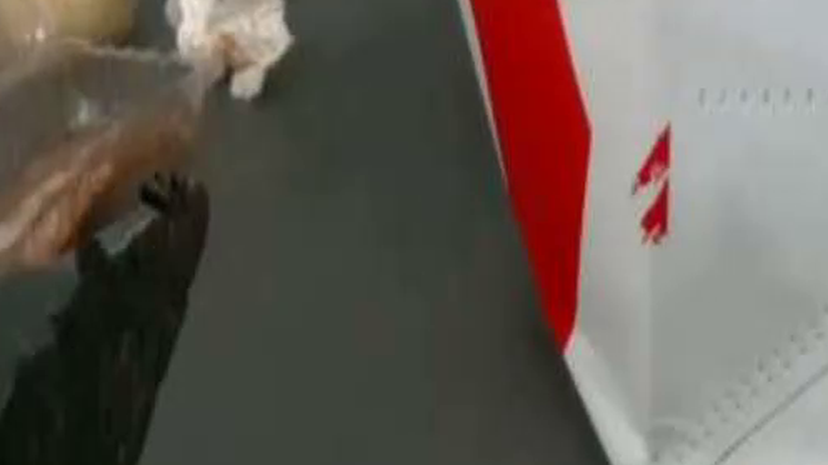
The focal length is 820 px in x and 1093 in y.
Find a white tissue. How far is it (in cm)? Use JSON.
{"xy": [227, 10], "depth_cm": 44.6}
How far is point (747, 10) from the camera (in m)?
0.181
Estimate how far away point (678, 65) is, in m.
0.186
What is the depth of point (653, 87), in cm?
18.9
